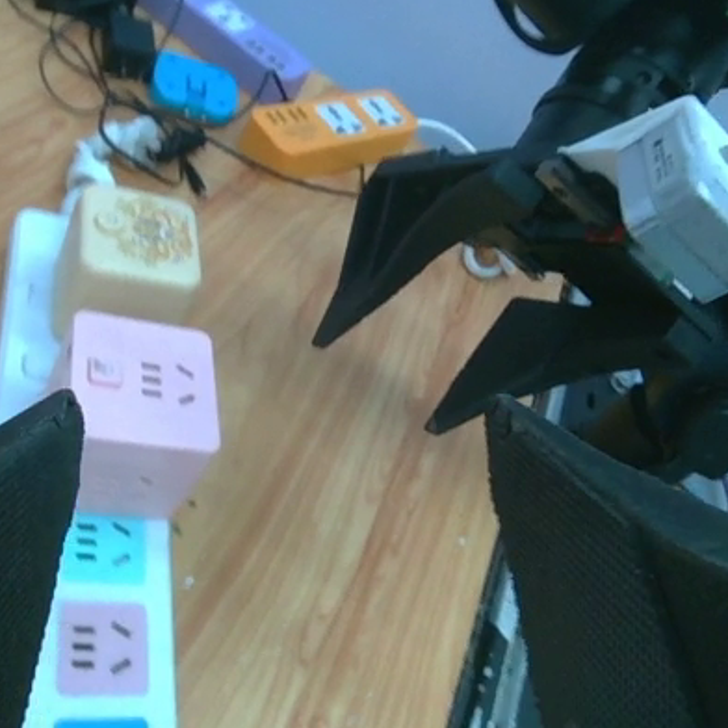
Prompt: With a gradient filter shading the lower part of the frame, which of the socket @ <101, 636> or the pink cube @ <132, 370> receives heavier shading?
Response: The socket

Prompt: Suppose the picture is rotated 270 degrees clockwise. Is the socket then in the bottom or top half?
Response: Bottom

